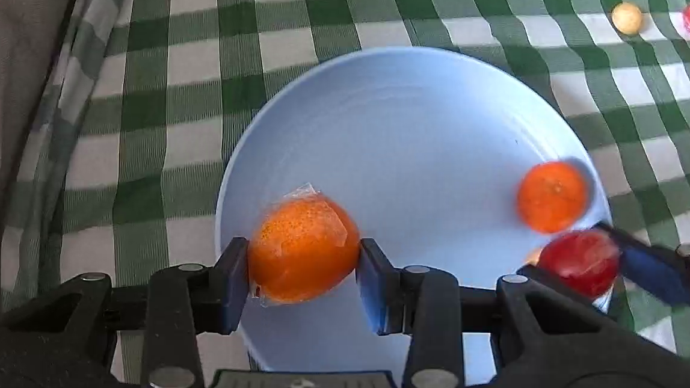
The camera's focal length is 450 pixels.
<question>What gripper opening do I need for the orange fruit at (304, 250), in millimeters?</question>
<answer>36 mm</answer>
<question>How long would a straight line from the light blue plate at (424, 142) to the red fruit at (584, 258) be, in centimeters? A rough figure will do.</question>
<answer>11 cm</answer>
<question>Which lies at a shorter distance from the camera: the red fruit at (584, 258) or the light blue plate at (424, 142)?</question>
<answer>The red fruit</answer>
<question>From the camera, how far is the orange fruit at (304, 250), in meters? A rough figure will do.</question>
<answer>0.13 m</answer>
